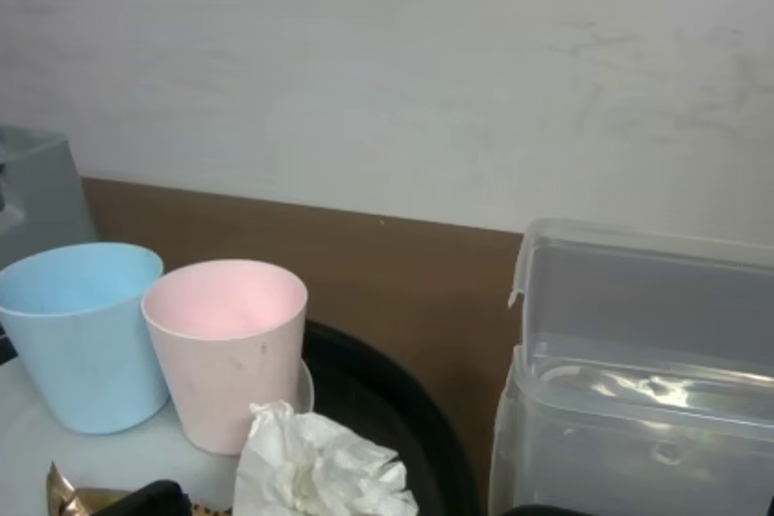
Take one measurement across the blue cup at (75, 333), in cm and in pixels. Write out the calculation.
Actual size ≈ 10.1 cm
Edges: (72, 246), (80, 432)
Size in the image = √((80 - 72)² + (432 - 246)²) = 186 px
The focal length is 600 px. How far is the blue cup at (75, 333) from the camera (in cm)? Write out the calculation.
Distance from the camera = focal length · actual size / size in the image = 600 · 10.1 / 186 = 32.6 cm
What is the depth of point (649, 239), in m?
0.382
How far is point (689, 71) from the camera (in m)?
0.532
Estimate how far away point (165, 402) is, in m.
0.334
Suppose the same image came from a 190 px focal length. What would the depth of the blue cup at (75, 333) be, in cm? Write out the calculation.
Distance from the camera = focal length · actual size / size in the image = 190 · 10.1 / 186 = 10.3 cm
